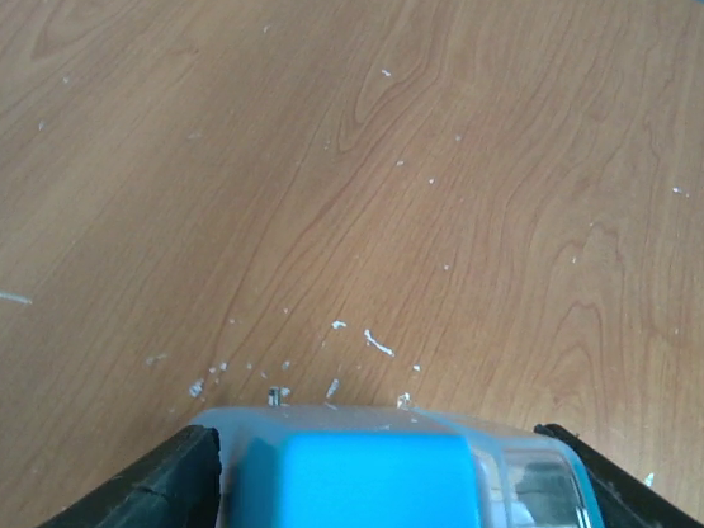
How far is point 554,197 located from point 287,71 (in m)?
0.198

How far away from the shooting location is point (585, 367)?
28.3 cm

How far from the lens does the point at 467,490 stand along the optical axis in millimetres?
78

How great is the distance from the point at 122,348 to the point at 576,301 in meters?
0.259

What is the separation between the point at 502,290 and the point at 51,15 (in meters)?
0.335

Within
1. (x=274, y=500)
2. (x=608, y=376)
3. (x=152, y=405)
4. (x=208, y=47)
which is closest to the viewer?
(x=274, y=500)

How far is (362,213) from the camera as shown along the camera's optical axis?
30.1 cm

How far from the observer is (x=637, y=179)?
1.137 ft

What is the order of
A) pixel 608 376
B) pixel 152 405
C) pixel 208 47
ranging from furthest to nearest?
1. pixel 208 47
2. pixel 608 376
3. pixel 152 405

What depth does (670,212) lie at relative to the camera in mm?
340

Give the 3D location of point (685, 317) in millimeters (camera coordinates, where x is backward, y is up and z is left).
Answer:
(-308, -34, -213)

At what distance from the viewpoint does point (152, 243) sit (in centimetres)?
27.4

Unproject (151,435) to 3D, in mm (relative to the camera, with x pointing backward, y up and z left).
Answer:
(-236, -82, 95)

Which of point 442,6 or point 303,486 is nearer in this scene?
point 303,486

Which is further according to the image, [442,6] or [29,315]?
[442,6]

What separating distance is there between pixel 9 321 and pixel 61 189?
77mm

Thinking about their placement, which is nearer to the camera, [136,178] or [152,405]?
[152,405]

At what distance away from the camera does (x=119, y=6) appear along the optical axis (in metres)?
0.336

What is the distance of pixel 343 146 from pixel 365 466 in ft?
0.871

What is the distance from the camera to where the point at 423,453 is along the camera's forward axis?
7.8 centimetres

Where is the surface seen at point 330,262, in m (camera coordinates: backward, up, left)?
(-0.286, 0.001, 0.012)

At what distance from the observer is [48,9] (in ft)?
1.069

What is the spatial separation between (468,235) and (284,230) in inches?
4.43
